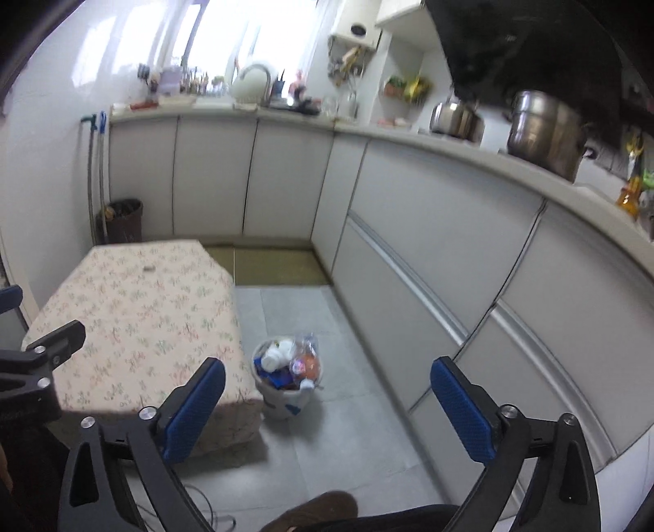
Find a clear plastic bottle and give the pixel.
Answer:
(306, 362)

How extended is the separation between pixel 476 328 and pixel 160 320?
2.319 ft

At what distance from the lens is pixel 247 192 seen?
1.169 meters

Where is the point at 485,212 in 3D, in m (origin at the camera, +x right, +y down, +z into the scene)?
(0.320, -0.154, 0.425)

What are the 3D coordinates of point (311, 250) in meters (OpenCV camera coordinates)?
(-0.101, -0.229, 1.527)

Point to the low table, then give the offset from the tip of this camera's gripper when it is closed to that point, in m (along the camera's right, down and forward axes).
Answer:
(135,323), offset (-0.457, 0.047, 0.334)

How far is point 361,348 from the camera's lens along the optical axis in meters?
0.944

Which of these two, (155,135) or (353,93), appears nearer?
(155,135)

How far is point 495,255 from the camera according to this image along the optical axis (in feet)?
1.347

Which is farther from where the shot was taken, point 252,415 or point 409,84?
point 409,84

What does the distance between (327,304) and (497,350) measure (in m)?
0.800

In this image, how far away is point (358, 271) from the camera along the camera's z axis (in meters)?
0.930

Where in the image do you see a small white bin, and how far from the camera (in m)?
(282, 399), 0.550 m

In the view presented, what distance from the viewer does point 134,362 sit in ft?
1.267

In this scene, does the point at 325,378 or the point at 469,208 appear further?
the point at 325,378

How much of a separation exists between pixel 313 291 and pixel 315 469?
0.796 m

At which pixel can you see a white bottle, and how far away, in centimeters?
[276, 355], 53.0 centimeters

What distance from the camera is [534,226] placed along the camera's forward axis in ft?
1.062

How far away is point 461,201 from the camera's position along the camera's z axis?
481 millimetres

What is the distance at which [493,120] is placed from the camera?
784 millimetres

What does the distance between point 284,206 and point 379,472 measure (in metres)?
1.251
